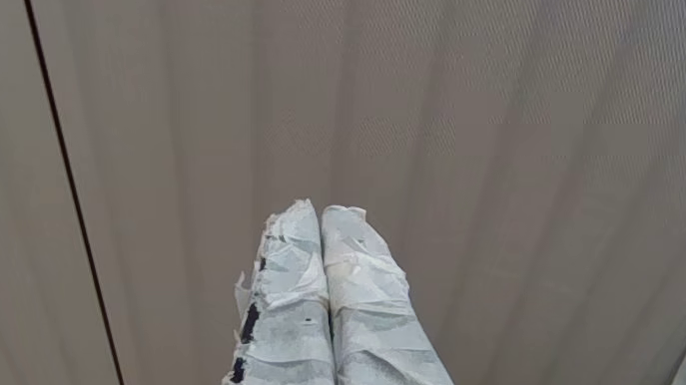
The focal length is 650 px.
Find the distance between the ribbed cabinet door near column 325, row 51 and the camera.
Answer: about 33.1 cm
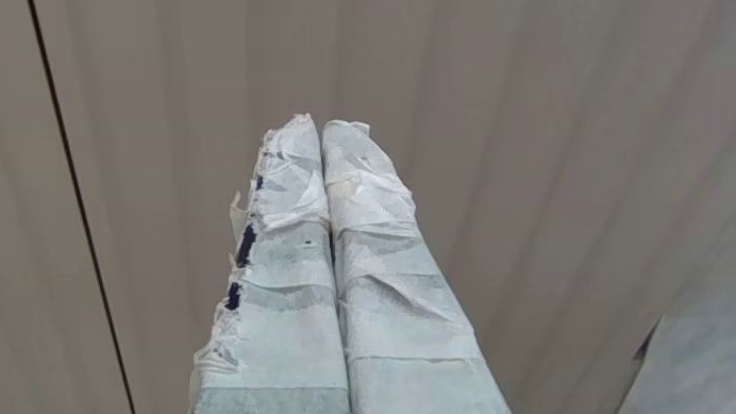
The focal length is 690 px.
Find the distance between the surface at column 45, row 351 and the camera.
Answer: about 51.5 cm
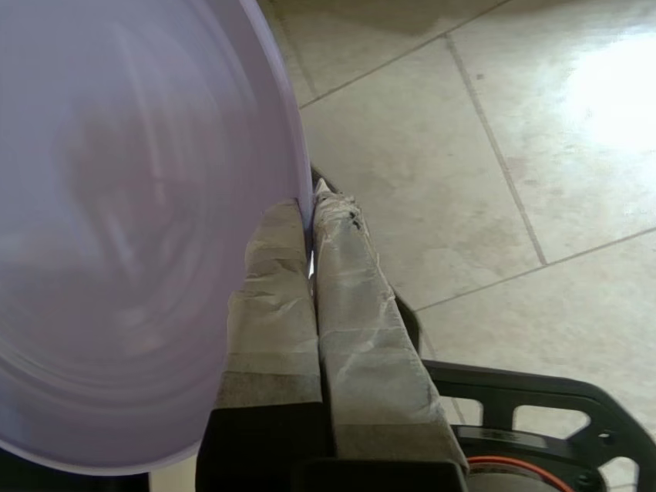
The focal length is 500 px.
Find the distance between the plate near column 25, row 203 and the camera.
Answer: about 17.8 cm
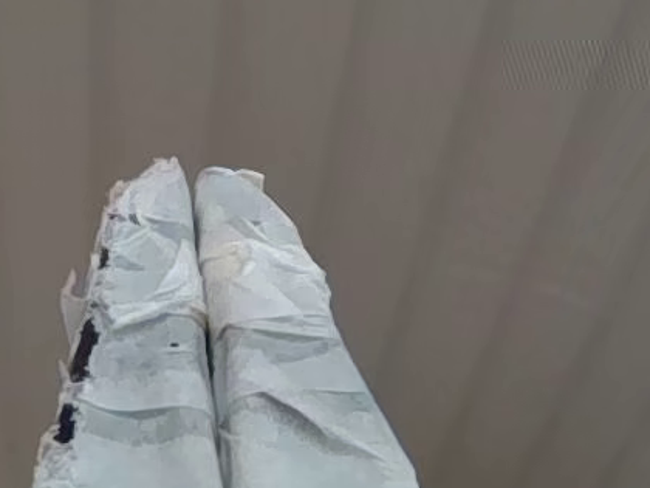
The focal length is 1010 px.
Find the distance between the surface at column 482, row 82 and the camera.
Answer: about 37.8 cm
